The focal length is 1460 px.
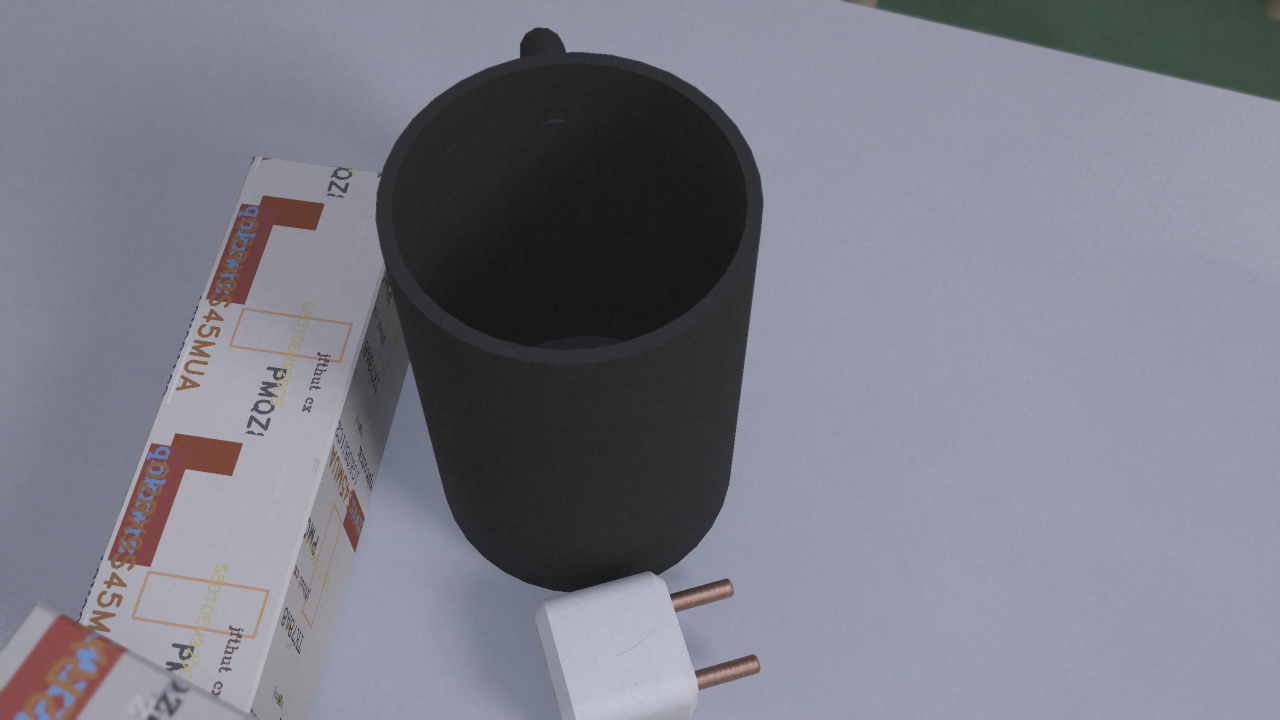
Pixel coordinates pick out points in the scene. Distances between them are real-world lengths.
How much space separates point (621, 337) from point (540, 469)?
92 millimetres

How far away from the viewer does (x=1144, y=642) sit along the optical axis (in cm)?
34.4

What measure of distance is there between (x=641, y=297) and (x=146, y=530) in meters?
0.127

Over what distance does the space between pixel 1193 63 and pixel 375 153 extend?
51.27 inches

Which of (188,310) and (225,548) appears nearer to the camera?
(225,548)

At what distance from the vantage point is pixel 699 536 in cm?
35.2

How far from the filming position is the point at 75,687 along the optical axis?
0.167m

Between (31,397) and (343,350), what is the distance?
0.100 metres

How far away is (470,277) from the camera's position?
336 millimetres

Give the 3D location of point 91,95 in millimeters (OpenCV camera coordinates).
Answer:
(-160, -77, 428)

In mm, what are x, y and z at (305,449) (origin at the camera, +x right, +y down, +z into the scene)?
(-73, 20, 319)

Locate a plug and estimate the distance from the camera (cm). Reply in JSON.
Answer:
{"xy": [628, 650], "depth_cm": 31.9}

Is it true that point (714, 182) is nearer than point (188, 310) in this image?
Yes

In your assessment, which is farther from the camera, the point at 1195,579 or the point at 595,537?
the point at 1195,579

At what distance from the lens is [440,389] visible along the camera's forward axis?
286 mm

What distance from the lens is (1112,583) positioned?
351mm

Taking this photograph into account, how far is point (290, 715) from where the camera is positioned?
0.319 metres

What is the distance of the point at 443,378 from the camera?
27.9 cm
